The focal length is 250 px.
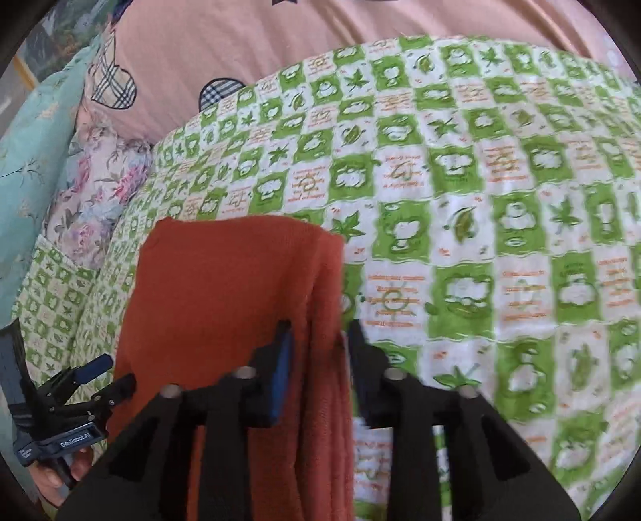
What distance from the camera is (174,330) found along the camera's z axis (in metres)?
0.14

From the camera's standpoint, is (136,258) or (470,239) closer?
(470,239)

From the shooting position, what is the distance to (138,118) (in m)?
0.36

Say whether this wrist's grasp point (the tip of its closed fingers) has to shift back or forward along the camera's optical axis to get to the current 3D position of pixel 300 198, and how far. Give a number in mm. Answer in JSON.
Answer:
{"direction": "forward", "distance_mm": 66}

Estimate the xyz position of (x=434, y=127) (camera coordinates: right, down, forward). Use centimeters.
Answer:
(9.7, -11.3, 16.5)

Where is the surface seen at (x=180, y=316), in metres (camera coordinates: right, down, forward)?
(-0.093, 0.035, 0.147)

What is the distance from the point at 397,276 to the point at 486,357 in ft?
0.23

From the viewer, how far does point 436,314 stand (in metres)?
0.12

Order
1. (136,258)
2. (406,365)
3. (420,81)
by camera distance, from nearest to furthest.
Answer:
(406,365) < (420,81) < (136,258)

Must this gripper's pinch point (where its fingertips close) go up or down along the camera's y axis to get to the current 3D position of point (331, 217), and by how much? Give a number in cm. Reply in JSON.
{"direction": "up", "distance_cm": 7.1}

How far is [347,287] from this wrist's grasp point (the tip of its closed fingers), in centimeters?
3.6

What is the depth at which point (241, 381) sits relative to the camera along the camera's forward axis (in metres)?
0.07

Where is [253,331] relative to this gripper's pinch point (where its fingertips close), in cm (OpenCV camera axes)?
(-3.5, -0.2, -0.6)

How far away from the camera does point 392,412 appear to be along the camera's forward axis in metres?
0.07

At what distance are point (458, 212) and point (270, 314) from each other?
0.427 ft

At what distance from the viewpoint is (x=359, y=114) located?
20.5 centimetres

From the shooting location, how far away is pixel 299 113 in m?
0.25

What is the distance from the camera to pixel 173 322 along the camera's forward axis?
0.480 feet

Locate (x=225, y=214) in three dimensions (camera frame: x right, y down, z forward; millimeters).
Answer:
(-91, -50, 231)

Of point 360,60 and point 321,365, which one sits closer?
point 321,365

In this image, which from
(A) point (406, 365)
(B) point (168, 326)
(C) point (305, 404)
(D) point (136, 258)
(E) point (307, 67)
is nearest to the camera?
(C) point (305, 404)

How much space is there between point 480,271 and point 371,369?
90 mm

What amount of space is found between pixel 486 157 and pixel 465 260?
3.32 inches

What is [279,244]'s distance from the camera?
0.444ft

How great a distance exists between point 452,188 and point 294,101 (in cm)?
22.5

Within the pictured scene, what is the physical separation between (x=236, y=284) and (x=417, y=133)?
0.18m

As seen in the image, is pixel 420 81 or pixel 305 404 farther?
pixel 420 81
